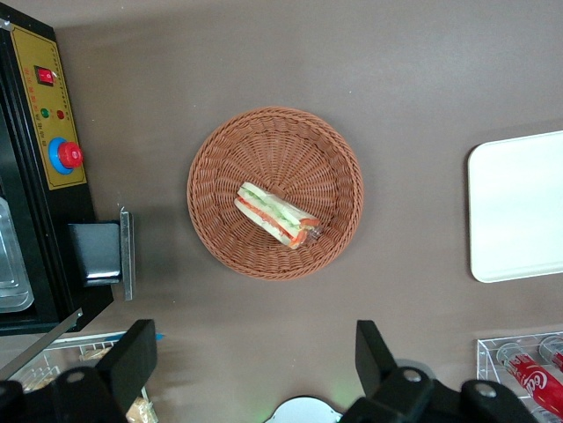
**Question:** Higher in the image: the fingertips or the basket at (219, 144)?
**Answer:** the basket at (219, 144)

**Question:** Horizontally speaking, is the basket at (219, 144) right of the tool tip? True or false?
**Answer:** false

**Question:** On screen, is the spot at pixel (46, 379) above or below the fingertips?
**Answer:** below

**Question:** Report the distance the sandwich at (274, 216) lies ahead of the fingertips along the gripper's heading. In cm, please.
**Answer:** 37.5 cm

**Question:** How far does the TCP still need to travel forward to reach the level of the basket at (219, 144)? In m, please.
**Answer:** 0.426 m

